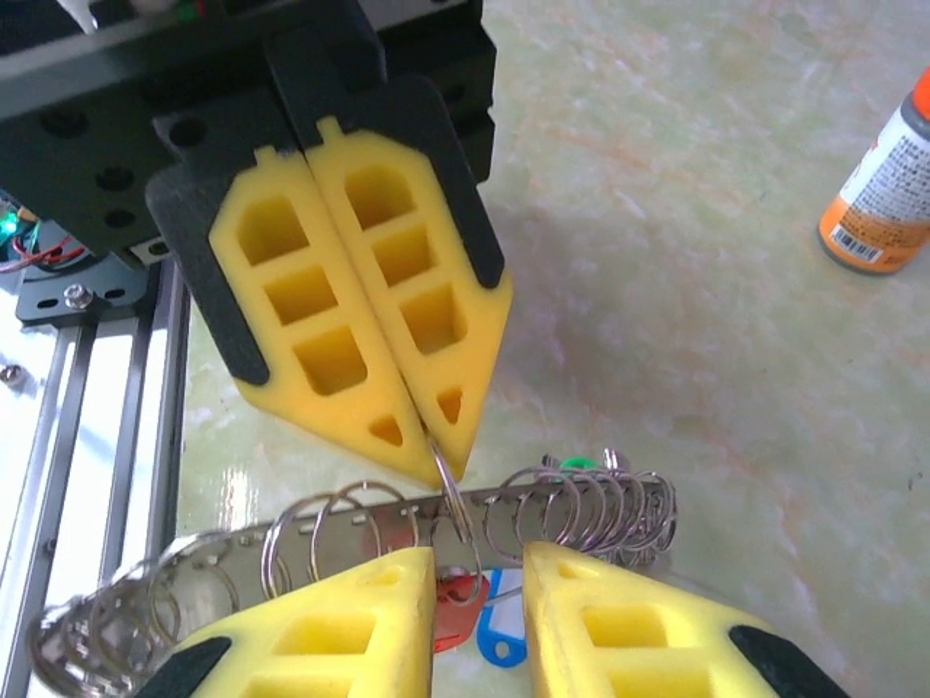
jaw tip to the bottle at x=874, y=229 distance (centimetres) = 31.9
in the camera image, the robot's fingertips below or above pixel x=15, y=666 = above
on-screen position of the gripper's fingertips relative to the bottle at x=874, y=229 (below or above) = below
